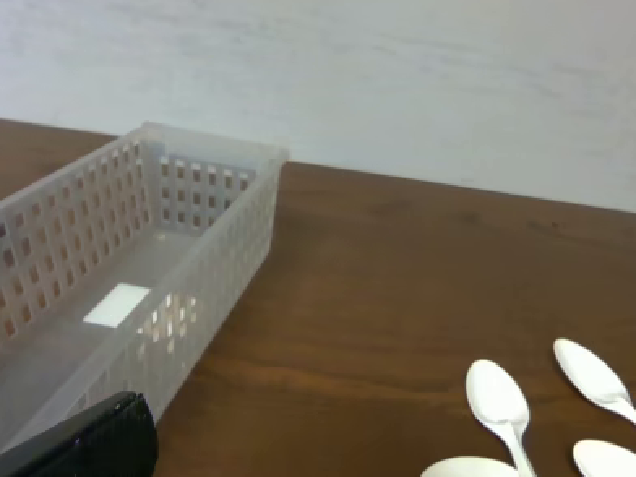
[INFO] the spoon located at <498, 404> lateral offset from jaws (centimetres; use signs: + is right): 6.8
